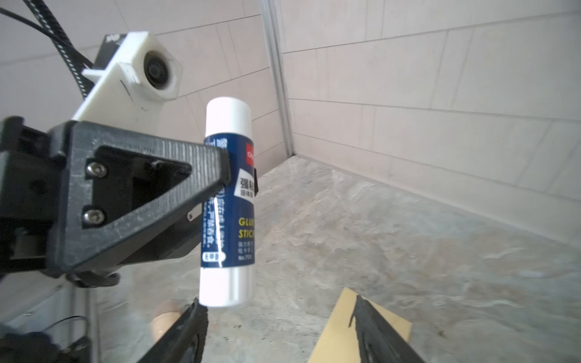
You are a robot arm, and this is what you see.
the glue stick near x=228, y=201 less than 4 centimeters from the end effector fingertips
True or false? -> false
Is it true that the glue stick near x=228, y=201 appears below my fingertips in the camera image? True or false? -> false
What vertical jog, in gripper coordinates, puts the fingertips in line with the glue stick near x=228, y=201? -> 4.4 centimeters up
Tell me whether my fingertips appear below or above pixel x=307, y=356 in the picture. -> above
